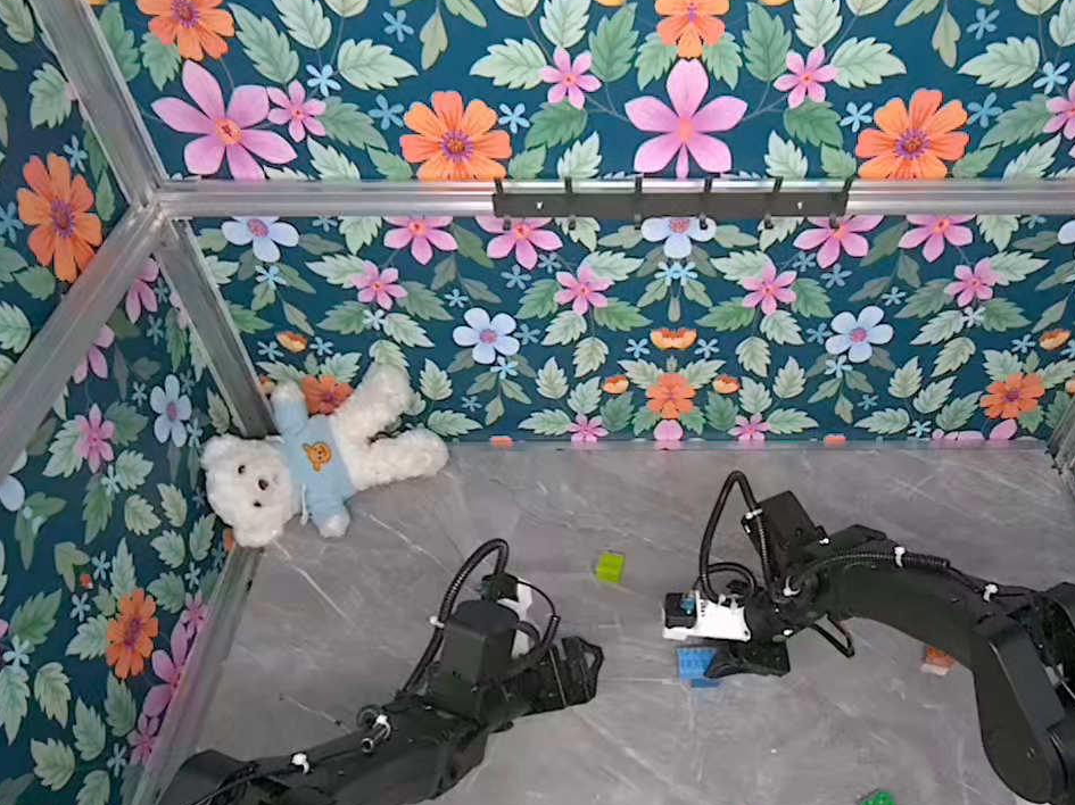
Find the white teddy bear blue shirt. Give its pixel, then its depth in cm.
(313, 463), 109.7 cm
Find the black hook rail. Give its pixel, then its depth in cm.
(515, 199), 93.0 cm
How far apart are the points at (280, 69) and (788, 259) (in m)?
0.602
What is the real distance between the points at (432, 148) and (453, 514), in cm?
46.4
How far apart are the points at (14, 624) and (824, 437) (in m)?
1.014
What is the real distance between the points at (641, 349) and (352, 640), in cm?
53.7
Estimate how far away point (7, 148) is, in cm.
75.5
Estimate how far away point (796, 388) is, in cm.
118.6
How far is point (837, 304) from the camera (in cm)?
109.1
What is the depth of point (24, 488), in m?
0.791
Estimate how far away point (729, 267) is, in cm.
104.4
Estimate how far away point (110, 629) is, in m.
0.914
